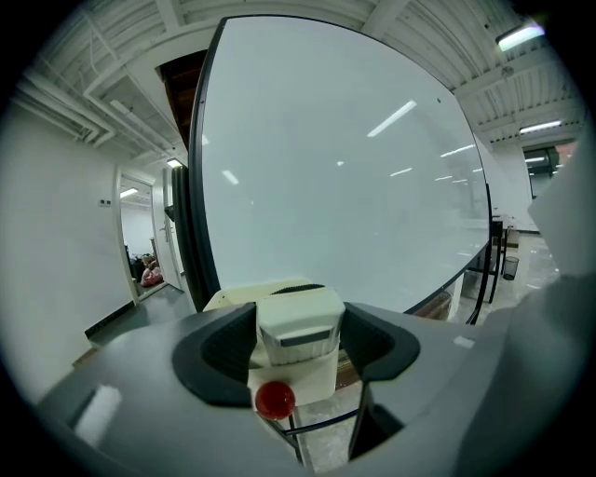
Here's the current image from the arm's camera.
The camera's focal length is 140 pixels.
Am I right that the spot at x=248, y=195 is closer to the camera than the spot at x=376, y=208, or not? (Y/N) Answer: Y
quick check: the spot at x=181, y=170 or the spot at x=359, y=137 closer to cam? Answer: Comparing the spot at x=181, y=170 and the spot at x=359, y=137, the smaller distance from the camera belongs to the spot at x=181, y=170.
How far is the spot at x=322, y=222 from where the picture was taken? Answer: Looking through the camera, the spot at x=322, y=222 is about 7.5 in away.
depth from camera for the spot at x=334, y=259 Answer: The spot at x=334, y=259 has a depth from the camera of 7.8 in.
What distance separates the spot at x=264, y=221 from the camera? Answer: The depth at the spot at x=264, y=221 is 6.9 in.
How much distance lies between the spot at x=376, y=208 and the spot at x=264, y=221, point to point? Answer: From the spot at x=376, y=208 to the spot at x=264, y=221 it is 6.9 in.
